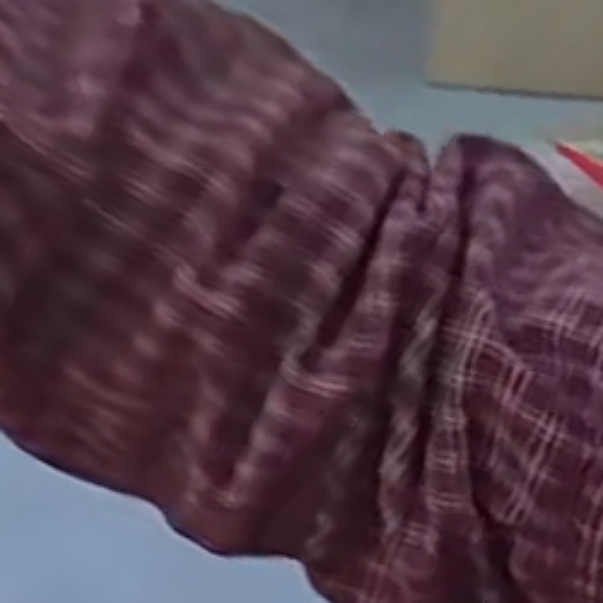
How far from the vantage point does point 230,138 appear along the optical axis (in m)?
0.29

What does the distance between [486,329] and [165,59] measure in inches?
3.54

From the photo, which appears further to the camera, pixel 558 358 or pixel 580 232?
pixel 580 232

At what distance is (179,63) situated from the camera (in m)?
0.29

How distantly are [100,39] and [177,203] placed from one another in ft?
0.12

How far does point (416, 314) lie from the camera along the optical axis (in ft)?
0.97

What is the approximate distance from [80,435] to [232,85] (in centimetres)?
9.0

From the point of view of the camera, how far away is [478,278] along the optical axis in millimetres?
286

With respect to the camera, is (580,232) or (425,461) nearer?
(425,461)

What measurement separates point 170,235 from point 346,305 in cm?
4.1

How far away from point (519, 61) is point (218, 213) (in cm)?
68.6

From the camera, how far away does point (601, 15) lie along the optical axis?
903 millimetres

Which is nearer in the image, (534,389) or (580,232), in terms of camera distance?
(534,389)

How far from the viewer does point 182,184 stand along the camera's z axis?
0.924ft

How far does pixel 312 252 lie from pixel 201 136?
0.03m

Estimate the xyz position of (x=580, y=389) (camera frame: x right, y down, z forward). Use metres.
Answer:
(0.056, 0.018, 0.273)

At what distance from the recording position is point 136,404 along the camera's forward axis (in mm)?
297

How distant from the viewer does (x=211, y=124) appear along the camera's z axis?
291 millimetres

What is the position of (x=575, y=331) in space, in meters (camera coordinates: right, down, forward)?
(0.055, 0.006, 0.274)

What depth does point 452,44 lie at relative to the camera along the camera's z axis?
92.4 centimetres

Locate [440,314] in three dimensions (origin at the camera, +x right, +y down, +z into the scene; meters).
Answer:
(0.029, 0.003, 0.287)
